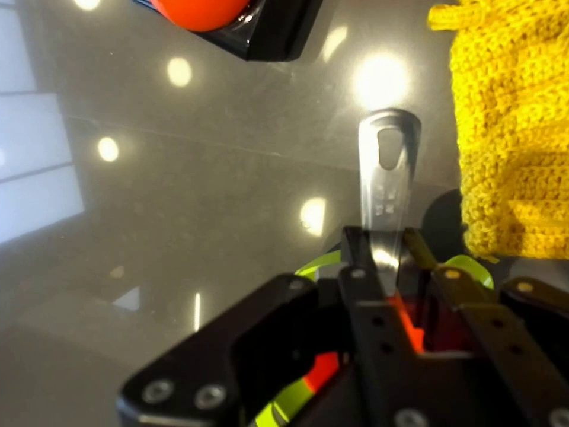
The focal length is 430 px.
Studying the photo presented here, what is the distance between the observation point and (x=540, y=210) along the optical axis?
0.301m

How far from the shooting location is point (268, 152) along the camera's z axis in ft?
1.326

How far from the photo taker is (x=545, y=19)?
272mm

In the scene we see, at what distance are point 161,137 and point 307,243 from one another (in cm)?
18.4

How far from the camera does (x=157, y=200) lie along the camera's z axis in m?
0.473

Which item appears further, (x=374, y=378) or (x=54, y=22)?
(x=54, y=22)

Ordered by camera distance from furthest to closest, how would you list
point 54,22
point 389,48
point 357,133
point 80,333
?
point 80,333, point 54,22, point 357,133, point 389,48

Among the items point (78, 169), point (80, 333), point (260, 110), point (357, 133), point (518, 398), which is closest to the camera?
point (518, 398)

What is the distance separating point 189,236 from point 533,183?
0.328 metres

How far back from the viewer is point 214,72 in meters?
0.404

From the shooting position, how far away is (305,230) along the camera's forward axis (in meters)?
0.411

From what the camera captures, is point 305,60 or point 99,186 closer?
point 305,60

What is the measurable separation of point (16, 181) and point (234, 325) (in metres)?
0.558

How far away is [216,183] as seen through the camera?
0.436 meters

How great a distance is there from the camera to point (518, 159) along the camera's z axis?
29.5 cm

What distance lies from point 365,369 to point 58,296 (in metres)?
0.596

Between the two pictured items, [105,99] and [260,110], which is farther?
[105,99]

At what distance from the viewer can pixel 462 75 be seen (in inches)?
11.97

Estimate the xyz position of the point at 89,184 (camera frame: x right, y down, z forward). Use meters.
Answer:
(-0.221, -0.033, 0.506)

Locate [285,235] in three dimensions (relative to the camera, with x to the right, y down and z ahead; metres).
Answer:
(0.002, 0.022, 0.421)

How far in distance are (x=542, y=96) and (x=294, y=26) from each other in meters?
0.187

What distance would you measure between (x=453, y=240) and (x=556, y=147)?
10.6cm

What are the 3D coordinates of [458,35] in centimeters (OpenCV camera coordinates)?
(12.1, -12.4, 29.7)
